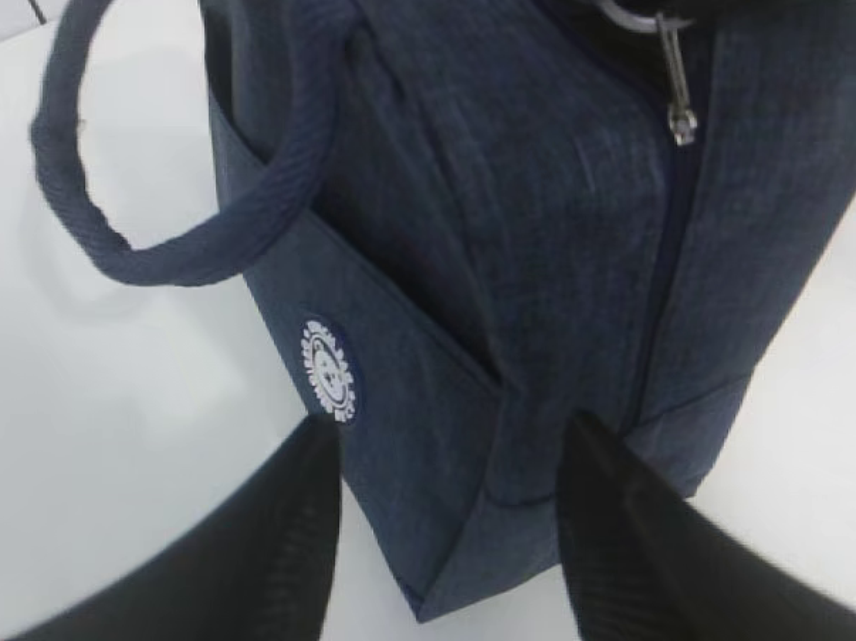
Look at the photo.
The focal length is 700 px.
Q: Find the gripper displacement, left-right and up-down in the camera view, that aligns it with the handle at [229, 243]. I need it in cm. Roughly is fine.
A: Left by 5 centimeters; up by 2 centimeters
Q: What is the forward (approach-axis) distance from the jaw tips to the handle at [229, 243]? I need it in cm. Roughly is fine.
A: Roughly 6 centimeters
Q: Should the hand be moved left or right to match up with the round white logo?
A: Left
Q: What's the distance from my viewpoint to the round white logo? I need it in cm. Roughly is fine.
A: Roughly 22 centimeters
